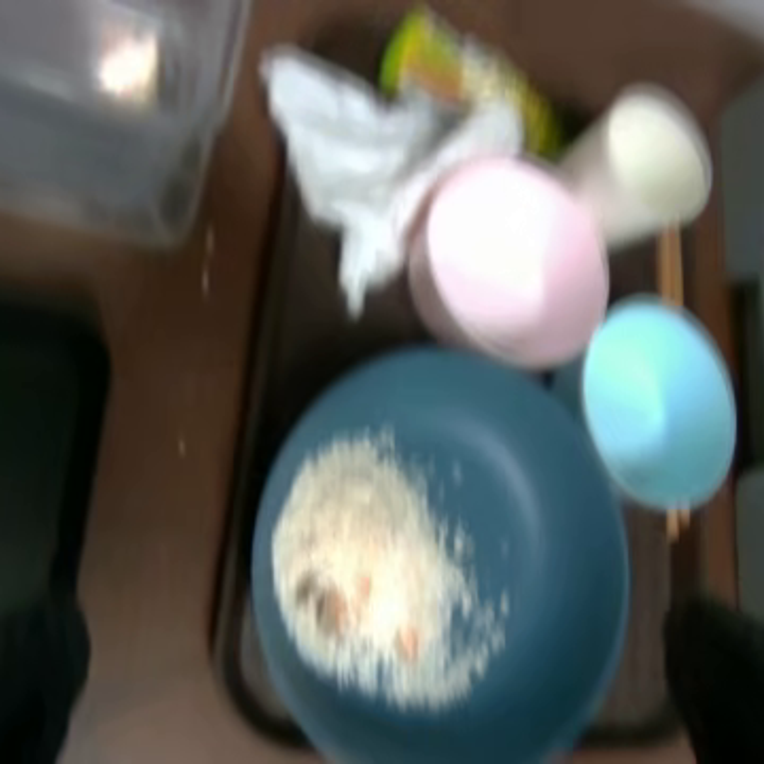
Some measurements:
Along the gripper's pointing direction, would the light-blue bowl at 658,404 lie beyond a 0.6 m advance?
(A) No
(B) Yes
(A) No
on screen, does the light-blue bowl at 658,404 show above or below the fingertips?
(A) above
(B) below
(A) above
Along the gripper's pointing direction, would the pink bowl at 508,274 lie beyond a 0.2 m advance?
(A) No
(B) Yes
(B) Yes
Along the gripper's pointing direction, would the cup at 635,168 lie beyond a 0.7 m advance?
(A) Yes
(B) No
(B) No
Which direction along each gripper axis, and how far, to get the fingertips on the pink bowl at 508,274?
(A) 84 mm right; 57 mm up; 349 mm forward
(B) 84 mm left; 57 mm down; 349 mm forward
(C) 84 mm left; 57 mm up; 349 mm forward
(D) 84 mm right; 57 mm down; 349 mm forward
(D) 84 mm right; 57 mm down; 349 mm forward
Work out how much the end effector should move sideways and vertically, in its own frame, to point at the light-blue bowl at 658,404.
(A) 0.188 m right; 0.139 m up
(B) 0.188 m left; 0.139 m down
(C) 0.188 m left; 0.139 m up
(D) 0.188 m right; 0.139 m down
(D) 0.188 m right; 0.139 m down
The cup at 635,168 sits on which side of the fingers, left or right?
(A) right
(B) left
(A) right
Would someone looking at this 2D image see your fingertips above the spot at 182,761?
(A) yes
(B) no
(A) yes
